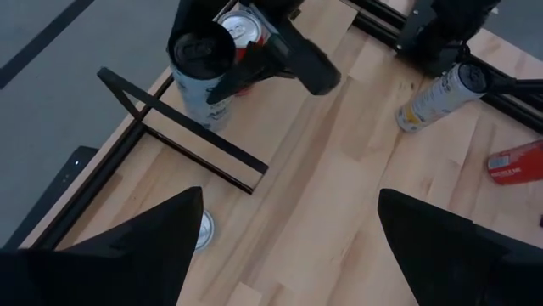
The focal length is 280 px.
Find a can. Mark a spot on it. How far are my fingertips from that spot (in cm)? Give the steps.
Where the fingertips would meet: at (298, 203), depth ~ 11.0 cm
Can: at (513, 165), depth ~ 47.4 cm
Ahead = object depth - fingertip depth = 47.4 - 11.0 = 36.4 cm
Right of the fingertips ~ 41.0 cm
Down from the fingertips ~ -0.2 cm
Total distance = sqrt(ahead**2 + right**2 + down**2) = sqrt(36.4**2 + 41.0**2 + (-0.2)**2) = 54.8 cm
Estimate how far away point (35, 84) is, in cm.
123.7
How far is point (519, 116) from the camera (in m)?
0.570
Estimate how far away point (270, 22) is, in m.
0.190
